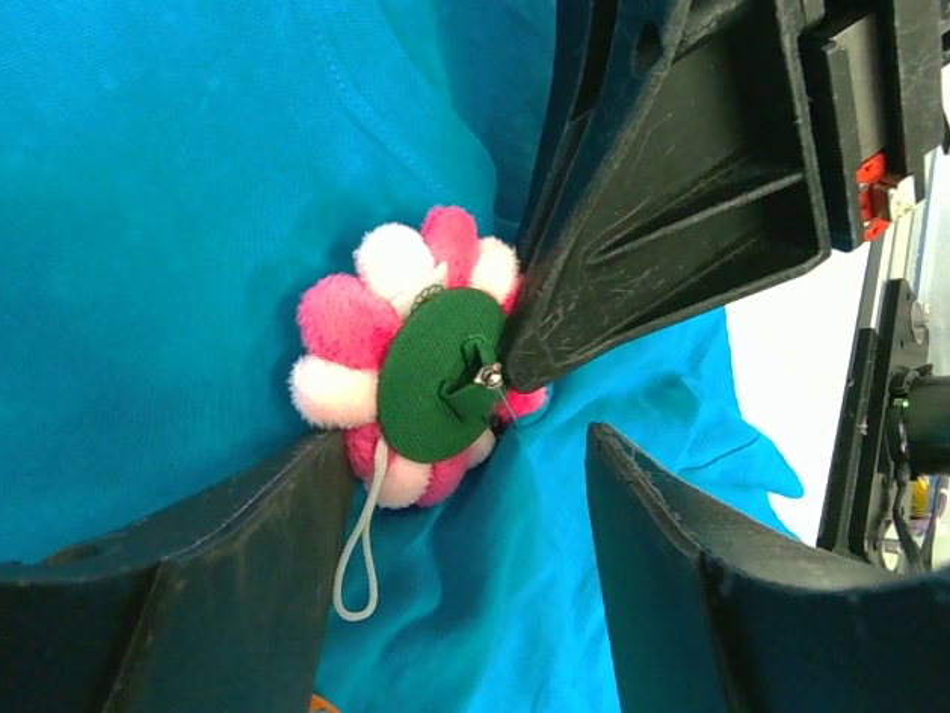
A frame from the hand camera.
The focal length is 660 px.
Would the garment at pixel 139,150 remain out ahead of the end effector after it moves 45 mm forward? (yes/no)
Answer: no
Give the lateral move that would center the gripper on the garment at pixel 139,150. A rough figure will do.
Answer: left by 63 mm
